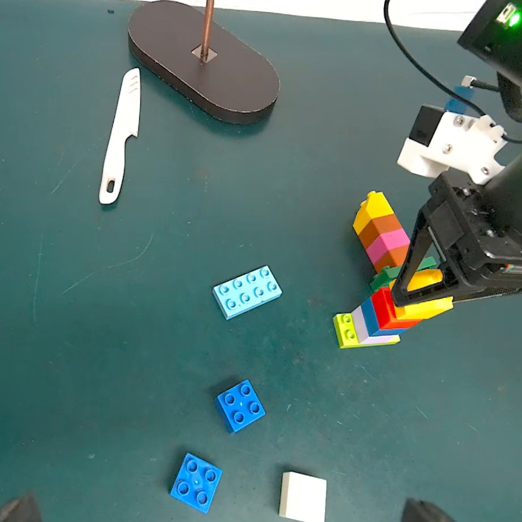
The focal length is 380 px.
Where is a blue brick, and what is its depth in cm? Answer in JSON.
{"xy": [198, 476], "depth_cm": 30.3}
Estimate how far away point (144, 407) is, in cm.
32.8
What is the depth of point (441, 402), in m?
0.374
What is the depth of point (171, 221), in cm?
40.3
